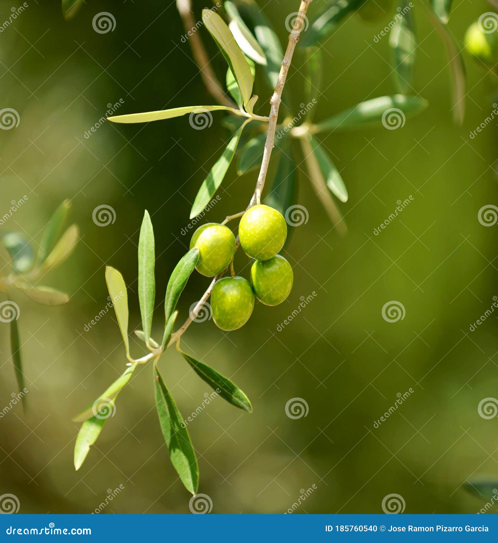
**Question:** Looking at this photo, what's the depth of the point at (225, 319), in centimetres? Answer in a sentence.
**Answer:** The point at (225, 319) is at a depth of 28.1cm.

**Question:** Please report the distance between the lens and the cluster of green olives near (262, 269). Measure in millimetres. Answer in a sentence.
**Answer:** From the viewpoint of this photo, the cluster of green olives near (262, 269) is 285mm away.

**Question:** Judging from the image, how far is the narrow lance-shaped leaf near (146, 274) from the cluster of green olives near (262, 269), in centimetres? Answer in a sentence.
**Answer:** Measured in 3D, the distance from the narrow lance-shaped leaf near (146, 274) to the cluster of green olives near (262, 269) is 4.4cm.

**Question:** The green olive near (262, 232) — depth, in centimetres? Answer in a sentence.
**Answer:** The green olive near (262, 232) sits 27.3cm from the camera.

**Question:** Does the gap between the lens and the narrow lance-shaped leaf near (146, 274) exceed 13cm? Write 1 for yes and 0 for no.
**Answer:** 1

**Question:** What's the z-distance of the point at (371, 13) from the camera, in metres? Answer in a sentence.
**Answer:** The point at (371, 13) has a depth from the camera of 0.337m.

